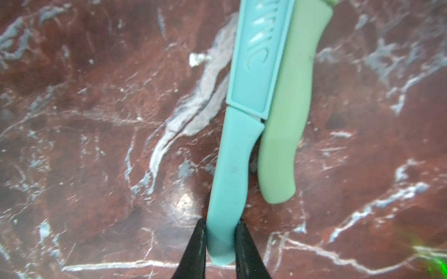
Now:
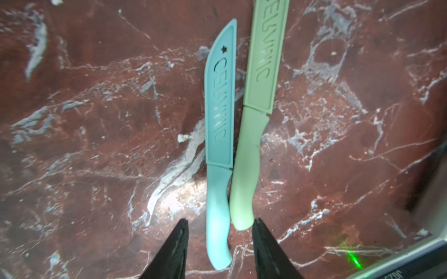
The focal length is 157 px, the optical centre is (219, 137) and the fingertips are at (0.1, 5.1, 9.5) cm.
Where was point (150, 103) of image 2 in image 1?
[150, 4]
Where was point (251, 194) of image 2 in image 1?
[292, 151]
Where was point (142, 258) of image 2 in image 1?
[144, 239]
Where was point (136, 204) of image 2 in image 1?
[135, 161]
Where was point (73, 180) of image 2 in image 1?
[58, 124]
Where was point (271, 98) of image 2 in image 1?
out of view
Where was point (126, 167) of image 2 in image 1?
[121, 107]
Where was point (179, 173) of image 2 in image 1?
[191, 116]
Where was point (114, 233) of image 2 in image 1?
[109, 201]
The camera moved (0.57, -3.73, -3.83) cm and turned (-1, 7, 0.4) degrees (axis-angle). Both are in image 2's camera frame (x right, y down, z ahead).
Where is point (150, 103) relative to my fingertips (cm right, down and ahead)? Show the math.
In image 1: (150, 4)
Lens distortion: small
Without the rotation = (150, 4) rotated by (1, -7, -0.4) degrees = (123, -9)
Disparity in y = -9 - 103 = -112 px
Pixels from centre = -9 - 137 = -146 px
Depth = (focal length · move down - pixels from centre · move ahead) / disparity = (157 · (-3.73) - (-146) · (-3.83)) / (-112) = (-585.61 - 559.18) / (-112) = -1144.79 / (-112) = 10.2 cm
Right of the camera = (x - centre x) · depth / focal length = (150 - 219) · 10.2 / 157 = -4.5 cm
Down from the camera = (y - centre y) · depth / focal length = (103 - 137) · 10.2 / 157 = -2.2 cm
From the fingertips = (right, down, depth) - fingertips = (-4.5, -2.2, 10.2) - (0.1, 5.1, 9.5) = (-4.6, -7.3, 0.7) cm
Between the fingers? no
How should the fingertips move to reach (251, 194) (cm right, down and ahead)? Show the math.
In image 1: (292, 151)
Lens distortion: small
Without the rotation = (292, 151) rotated by (1, -7, -0.4) degrees = (270, 147)
Disparity in y = 147 - 194 = -47 px
Pixels from centre = 147 - 137 = 10 px
Depth = (focal length · move down - pixels from centre · move ahead) / disparity = (157 · (-3.73) - 10 · (-3.83)) / (-47) = (-585.61 - (-38.3)) / (-47) = -547.31 / (-47) = 11.6 cm
Right of the camera ≈ 2.4 cm
Down from the camera ≈ 4.0 cm
From the fingertips = (right, down, depth) - fingertips = (2.4, 4.0, 11.6) - (0.1, 5.1, 9.5) = (2.3, -1.1, 2.1) cm
Between the fingers? no
